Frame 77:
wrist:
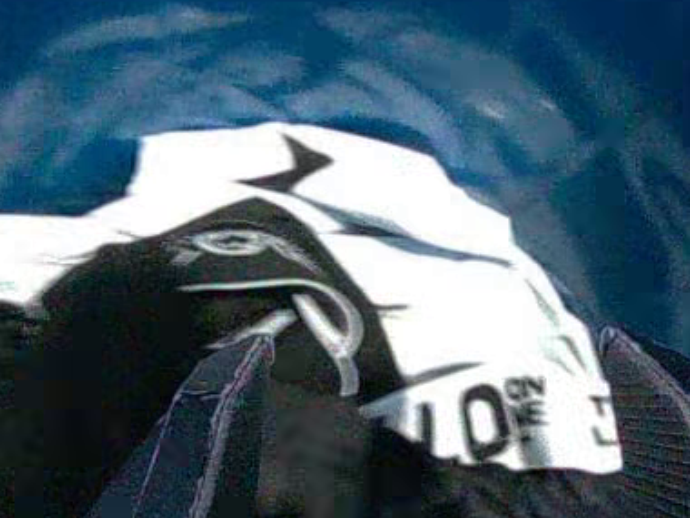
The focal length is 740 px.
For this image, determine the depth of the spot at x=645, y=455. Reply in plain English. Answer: The spot at x=645, y=455 sits about 3.8 inches away.
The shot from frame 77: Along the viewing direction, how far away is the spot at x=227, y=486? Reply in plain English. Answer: Somewhere near 3.3 inches.
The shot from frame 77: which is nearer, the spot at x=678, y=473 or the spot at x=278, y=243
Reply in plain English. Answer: Pretty sure it's the spot at x=678, y=473.
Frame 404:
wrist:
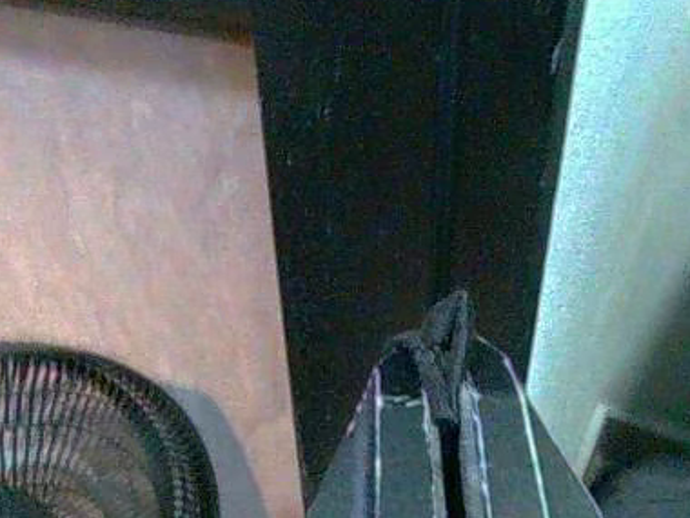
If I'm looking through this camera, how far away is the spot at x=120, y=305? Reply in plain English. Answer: 25.1 inches.
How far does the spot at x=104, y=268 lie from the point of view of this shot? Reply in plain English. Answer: The depth is 24.3 inches.
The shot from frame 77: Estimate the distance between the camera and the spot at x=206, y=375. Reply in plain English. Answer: I'd estimate 3.9 inches.
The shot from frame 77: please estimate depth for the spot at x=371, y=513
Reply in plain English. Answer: 5.8 inches, roughly.
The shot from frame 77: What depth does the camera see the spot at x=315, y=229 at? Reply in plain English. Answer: 9.3 inches.
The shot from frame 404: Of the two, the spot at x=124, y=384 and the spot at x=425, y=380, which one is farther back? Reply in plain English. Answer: The spot at x=124, y=384 is the more distant one.
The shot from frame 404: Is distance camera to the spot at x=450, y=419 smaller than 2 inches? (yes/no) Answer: no
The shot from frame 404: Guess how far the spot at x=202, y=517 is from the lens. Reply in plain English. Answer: Estimated at 22.7 inches.
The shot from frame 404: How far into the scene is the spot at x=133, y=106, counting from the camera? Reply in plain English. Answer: Its depth is about 19.0 inches.
